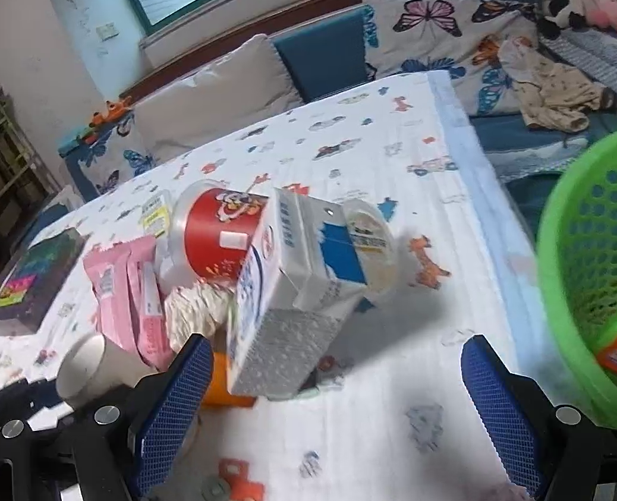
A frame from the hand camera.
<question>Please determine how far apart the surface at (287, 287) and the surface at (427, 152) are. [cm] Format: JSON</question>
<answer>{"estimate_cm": 25.8}</answer>
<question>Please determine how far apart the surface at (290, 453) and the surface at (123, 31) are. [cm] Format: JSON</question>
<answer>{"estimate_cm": 224.4}</answer>
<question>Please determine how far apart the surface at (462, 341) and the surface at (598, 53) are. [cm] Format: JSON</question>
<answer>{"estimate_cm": 103.2}</answer>
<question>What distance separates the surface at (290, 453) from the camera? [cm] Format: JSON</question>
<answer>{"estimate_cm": 18.9}</answer>
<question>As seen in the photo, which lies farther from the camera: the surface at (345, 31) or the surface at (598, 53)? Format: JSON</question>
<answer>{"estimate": "surface at (345, 31)"}</answer>
